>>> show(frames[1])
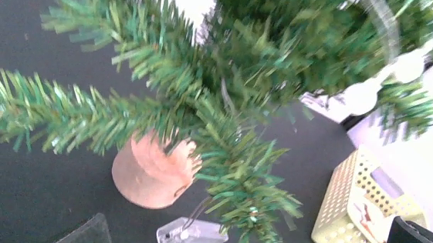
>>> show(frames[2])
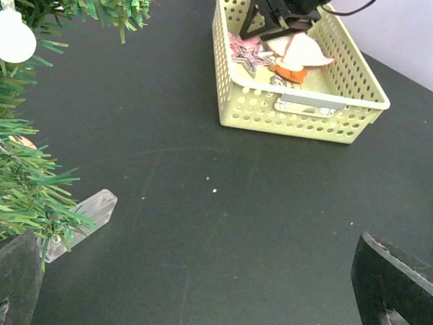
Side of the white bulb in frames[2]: left.
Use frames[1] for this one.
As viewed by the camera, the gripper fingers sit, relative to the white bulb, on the left.
